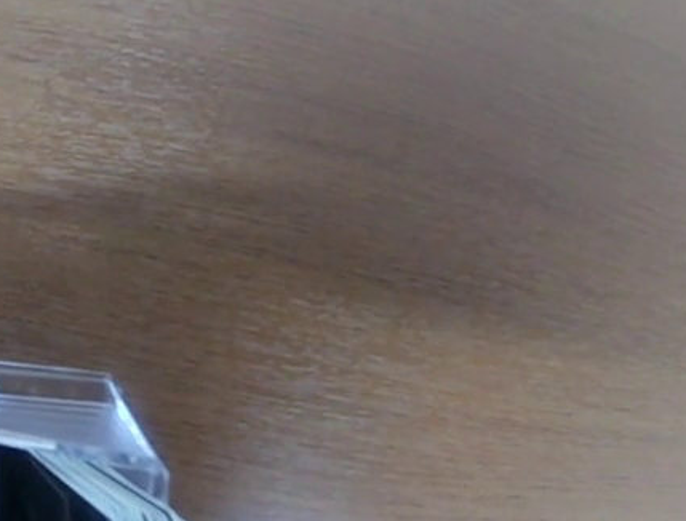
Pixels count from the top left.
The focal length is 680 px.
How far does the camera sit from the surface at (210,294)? It's about 6.2 inches away.
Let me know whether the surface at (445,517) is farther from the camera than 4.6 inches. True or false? true
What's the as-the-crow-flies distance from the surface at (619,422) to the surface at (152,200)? That's roughly 5.3 inches.
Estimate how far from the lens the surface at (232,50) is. I'd say 6.3 inches.
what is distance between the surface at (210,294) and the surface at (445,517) It comes to 3.2 inches.
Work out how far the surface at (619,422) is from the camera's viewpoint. Around 6.7 inches.
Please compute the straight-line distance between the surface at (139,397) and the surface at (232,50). Somewhere around 3.5 inches.
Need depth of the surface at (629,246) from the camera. 6.7 inches or so.
